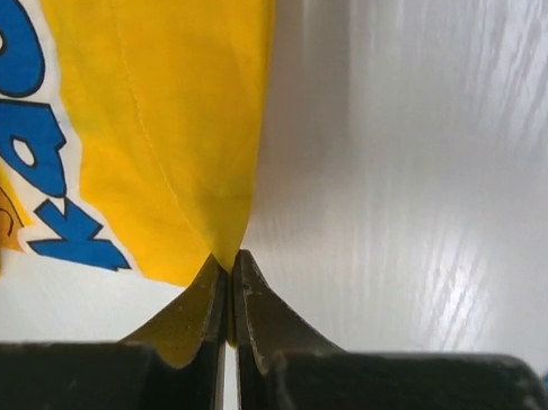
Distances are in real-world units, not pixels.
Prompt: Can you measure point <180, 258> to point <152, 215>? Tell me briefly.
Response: They're about 2.6 cm apart.

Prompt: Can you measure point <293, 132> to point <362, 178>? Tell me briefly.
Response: They're about 2.7 cm apart.

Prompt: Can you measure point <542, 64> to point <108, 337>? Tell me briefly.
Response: They're about 27.1 cm apart.

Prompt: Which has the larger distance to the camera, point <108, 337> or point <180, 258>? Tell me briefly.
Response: point <108, 337>

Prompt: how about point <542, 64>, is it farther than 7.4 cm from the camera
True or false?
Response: true

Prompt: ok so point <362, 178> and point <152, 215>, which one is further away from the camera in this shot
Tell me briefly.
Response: Point <152, 215>, it's more distant.

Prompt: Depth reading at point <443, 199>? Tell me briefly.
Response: Roughly 14.6 cm.

